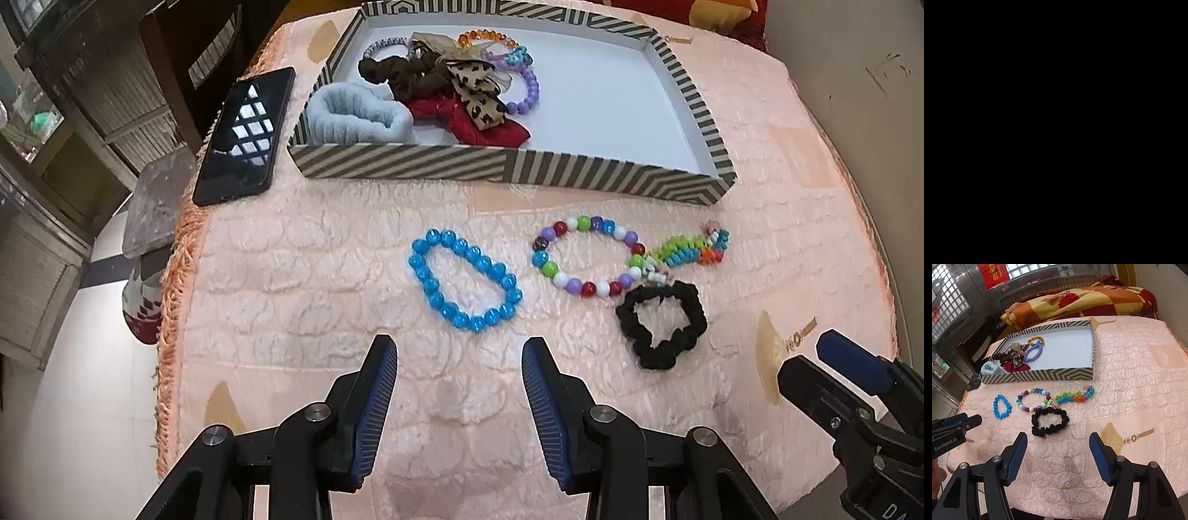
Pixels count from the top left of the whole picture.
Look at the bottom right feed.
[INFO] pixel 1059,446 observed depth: 18.4 centimetres
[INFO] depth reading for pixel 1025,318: 40.1 centimetres
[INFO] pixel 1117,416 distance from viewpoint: 18.9 centimetres
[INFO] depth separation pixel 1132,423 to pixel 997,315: 44.9 centimetres
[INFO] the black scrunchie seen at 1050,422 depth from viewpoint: 21.2 centimetres
